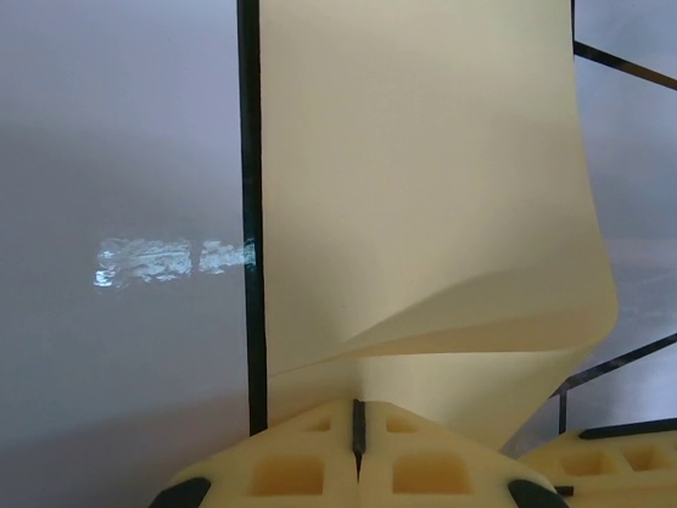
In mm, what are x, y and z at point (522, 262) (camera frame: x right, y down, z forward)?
(49, 2, 127)

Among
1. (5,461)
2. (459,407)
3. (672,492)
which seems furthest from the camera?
(459,407)

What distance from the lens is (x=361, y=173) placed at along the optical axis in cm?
9.5

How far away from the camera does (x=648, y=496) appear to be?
90mm

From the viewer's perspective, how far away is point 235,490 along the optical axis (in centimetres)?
6.2

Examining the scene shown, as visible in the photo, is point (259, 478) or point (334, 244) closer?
point (259, 478)

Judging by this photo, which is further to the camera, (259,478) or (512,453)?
(512,453)

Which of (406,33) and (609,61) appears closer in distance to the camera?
(406,33)

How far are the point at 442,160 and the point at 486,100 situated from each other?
0.022m

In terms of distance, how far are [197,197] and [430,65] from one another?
0.060m

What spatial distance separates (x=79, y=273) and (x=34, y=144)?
18 millimetres

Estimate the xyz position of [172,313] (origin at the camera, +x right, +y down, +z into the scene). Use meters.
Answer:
(-0.026, 0.009, 0.076)

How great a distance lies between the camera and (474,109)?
0.113m

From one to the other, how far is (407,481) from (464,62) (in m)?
0.089

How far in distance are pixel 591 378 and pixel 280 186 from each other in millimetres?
126

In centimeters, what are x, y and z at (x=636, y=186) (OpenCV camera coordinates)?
(10.4, -2.3, 16.4)

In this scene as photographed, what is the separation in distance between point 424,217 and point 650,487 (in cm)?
7.0

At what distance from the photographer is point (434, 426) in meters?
0.079

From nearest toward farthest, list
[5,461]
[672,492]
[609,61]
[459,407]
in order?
[5,461] → [672,492] → [459,407] → [609,61]

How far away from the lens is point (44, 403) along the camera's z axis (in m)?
0.066

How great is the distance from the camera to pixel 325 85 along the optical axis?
8.9cm

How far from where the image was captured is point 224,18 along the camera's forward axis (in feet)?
0.253

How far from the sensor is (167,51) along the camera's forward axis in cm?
7.3
